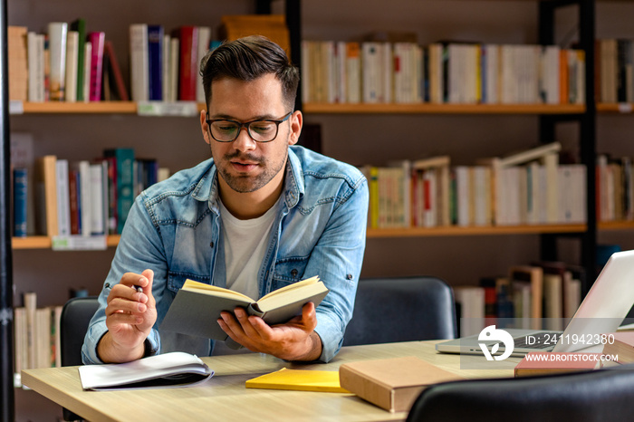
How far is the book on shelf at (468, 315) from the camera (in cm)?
301.2
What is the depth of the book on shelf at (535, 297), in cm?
307.6
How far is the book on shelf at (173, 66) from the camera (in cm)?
267.4
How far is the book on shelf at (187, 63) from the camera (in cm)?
267.6
